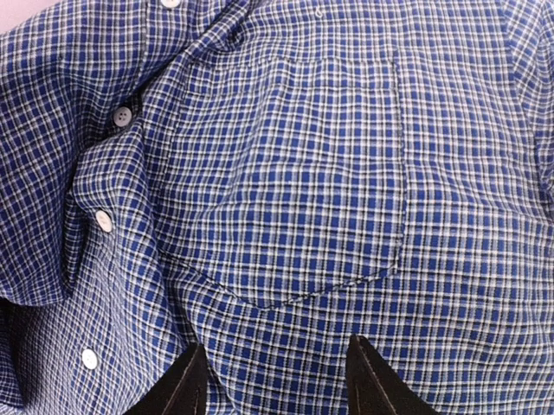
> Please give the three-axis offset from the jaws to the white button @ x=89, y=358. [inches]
left: 4.3 inches, then down: 2.3 inches, then forward: 1.0 inches
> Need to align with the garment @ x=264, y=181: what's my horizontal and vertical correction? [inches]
left: 0.1 inches, then up: 1.5 inches
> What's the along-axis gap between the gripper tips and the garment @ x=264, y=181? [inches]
2.6 inches
